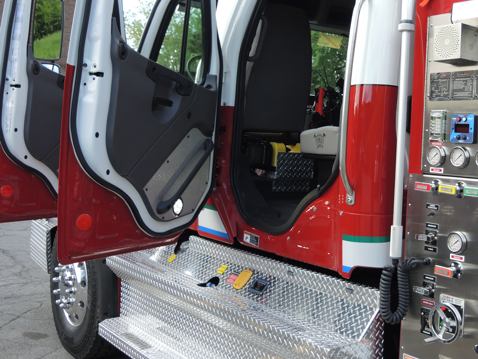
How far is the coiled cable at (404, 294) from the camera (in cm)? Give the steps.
Endpoints: (414, 258), (384, 321)
Physical size ≈ 22.7 cm
Size in pixels = √((414 - 384)² + (321 - 258)²) = 70 px
Focal length ≈ 620 px
Depth = focal length · physical size / size in pixels = 620 · 22.7 / 70 = 201.1 cm
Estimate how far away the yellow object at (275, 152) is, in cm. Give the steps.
Endpoints: (274, 142), (274, 166)
Physical size ≈ 14.7 cm
Size in pixels = 166 - 142 = 24 px
Depth = focal length · physical size / size in pixels = 620 · 14.7 / 24 = 379.8 cm
